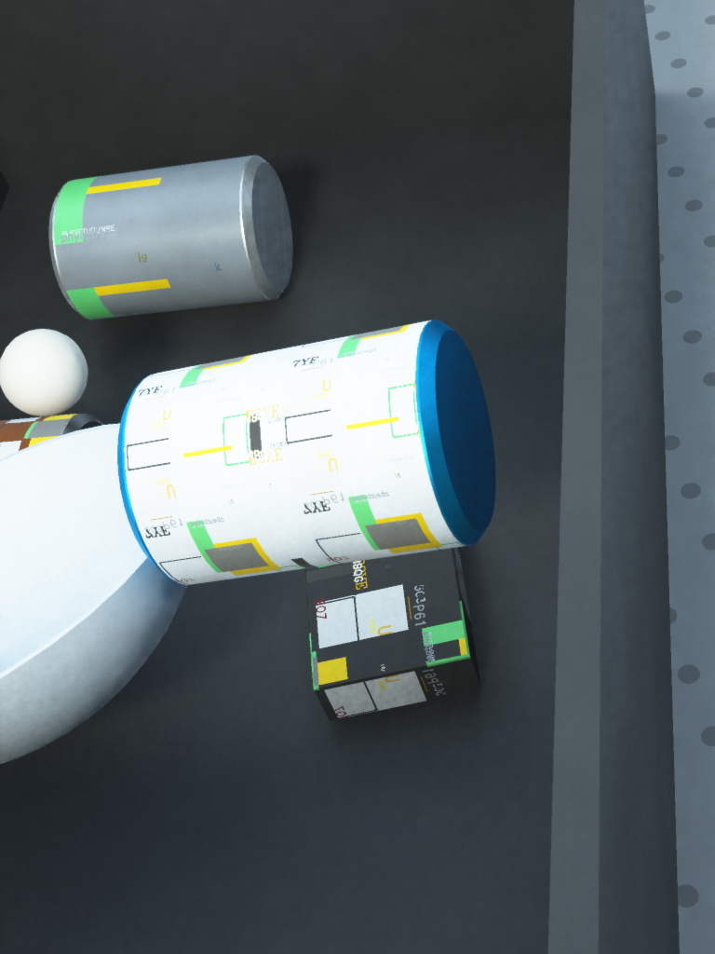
For the ball at pixel column 43, row 373 and the can at pixel column 309, row 456, whose distance to the camera is larger? Answer in a sentence. -> Depth comparison of the ball at pixel column 43, row 373 and the can at pixel column 309, row 456: the farther is the ball.
Distance, the spot at column 384, row 570 to the can at pixel column 309, row 456? Answer in a sentence. -> A string stretched from the spot at column 384, row 570 to the can at pixel column 309, row 456 would measure 17.1 cm.
93 cm: is the box at pixel column 390, row 632 farther than that from the camera? Reply YES or NO. -> NO.
Can you tell how much farther the camera is from the spot at column 125, row 276 than from the spot at column 106, row 928? Answer in a sentence. -> Compared with the spot at column 106, row 928, the spot at column 125, row 276 is farther from the lens by 17.9 cm.
what depth is the spot at column 330, row 769 at
Answer in a sentence. -> The picture puts the spot at column 330, row 769 at a depth of 60.7 cm.
Which has the larger distance to the camera, the spot at column 384, row 570 or the spot at column 606, row 322? Answer in a sentence. -> Between the spot at column 384, row 570 and the spot at column 606, row 322, the greater distance from the camera belongs to the spot at column 384, row 570.
Depth estimate for the spot at column 18, row 924, please. Answer in a sentence. -> The range from the camera to the spot at column 18, row 924 is 59.7 cm.
